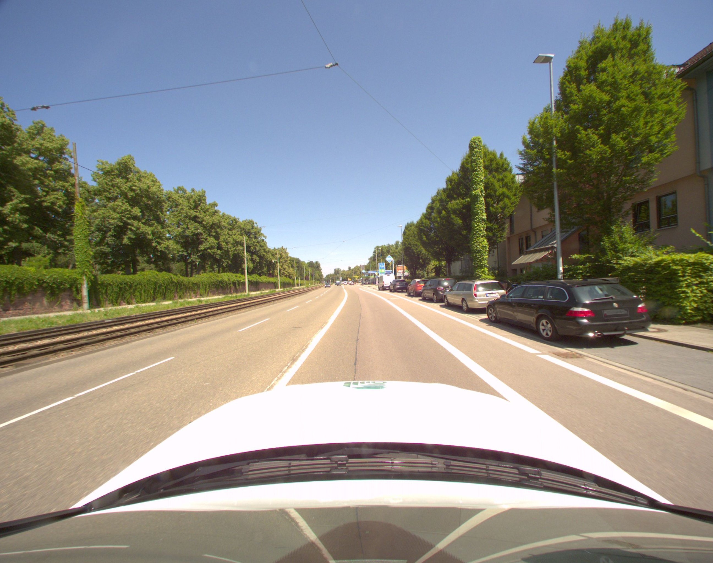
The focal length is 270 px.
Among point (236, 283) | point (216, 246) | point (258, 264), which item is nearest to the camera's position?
point (216, 246)

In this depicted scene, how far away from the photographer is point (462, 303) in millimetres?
12986

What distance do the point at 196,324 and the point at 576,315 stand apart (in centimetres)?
1289

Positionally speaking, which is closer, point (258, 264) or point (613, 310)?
point (613, 310)

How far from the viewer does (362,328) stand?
8525 mm

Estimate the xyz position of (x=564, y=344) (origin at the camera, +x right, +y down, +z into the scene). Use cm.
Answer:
(486, 152, 639)

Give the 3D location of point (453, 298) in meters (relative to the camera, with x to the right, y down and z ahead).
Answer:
(4.83, 0.94, 13.98)

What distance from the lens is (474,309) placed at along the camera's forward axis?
38.4 feet

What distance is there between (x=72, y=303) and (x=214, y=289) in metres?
18.2

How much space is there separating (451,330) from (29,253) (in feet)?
137

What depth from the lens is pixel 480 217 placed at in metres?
19.5

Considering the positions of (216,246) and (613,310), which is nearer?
(613,310)

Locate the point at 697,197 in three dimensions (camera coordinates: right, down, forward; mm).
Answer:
(13195, -3202, 10485)

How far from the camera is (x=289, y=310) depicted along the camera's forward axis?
1511 centimetres

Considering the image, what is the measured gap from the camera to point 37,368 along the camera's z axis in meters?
5.40

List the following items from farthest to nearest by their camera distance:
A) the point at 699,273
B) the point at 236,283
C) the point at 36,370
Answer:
the point at 236,283 > the point at 699,273 > the point at 36,370

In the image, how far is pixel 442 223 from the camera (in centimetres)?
2191

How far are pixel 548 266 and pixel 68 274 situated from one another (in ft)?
100

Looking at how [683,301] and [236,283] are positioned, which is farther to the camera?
[236,283]

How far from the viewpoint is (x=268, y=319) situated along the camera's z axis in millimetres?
11762

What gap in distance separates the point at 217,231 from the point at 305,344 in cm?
4132

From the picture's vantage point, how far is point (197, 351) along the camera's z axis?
6235 mm

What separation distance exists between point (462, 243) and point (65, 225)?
3514 cm
